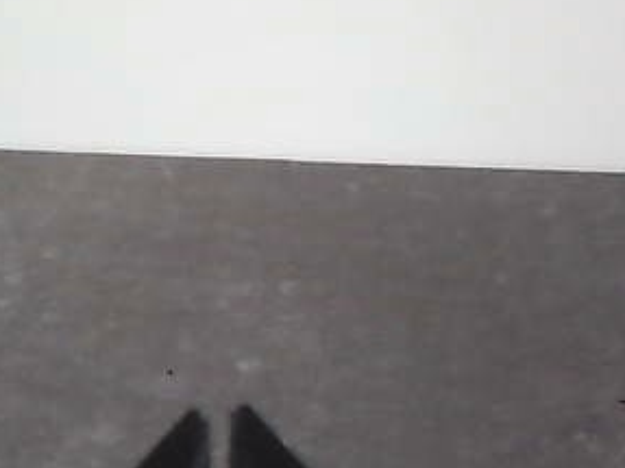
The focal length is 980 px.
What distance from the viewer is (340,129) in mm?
754

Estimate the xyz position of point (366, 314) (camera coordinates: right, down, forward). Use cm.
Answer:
(3.1, 4.7, 57.4)

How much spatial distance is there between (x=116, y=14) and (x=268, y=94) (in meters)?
0.129

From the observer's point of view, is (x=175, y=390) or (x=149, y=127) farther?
(x=149, y=127)

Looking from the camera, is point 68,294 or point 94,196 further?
point 94,196

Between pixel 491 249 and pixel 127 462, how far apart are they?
30.1 cm

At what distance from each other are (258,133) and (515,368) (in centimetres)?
30.6

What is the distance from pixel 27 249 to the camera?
62.1 cm

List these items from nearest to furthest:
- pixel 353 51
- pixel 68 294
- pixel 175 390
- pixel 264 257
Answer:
pixel 175 390 < pixel 68 294 < pixel 264 257 < pixel 353 51

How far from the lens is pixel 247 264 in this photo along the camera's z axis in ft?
2.027

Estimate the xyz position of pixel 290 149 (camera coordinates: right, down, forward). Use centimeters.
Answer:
(-1.7, -6.6, 76.1)

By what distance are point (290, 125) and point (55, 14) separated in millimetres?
196

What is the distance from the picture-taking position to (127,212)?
2.219 feet

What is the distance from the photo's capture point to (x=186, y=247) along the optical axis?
635 mm

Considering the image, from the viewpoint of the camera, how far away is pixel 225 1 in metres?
0.709

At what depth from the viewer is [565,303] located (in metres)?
0.596

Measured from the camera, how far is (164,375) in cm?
50.8

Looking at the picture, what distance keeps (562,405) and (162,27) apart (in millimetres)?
396

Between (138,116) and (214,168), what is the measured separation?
0.073 meters

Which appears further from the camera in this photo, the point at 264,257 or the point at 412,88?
the point at 412,88

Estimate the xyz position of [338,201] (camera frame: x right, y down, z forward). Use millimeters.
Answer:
(19, -23, 706)

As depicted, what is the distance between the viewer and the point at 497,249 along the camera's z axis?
65.2 cm

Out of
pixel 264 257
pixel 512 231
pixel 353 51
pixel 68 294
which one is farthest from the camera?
pixel 353 51
